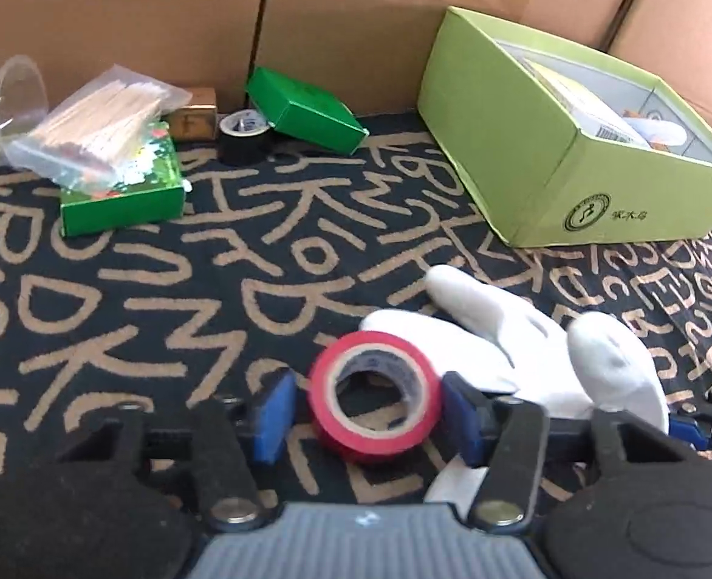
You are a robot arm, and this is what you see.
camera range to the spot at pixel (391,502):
15.0cm
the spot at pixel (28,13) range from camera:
17.0cm
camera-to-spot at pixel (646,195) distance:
25.3cm
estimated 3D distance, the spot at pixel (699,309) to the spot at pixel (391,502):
29.4cm
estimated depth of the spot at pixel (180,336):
17.1cm
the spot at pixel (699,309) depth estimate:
28.0cm
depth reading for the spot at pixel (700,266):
32.1cm
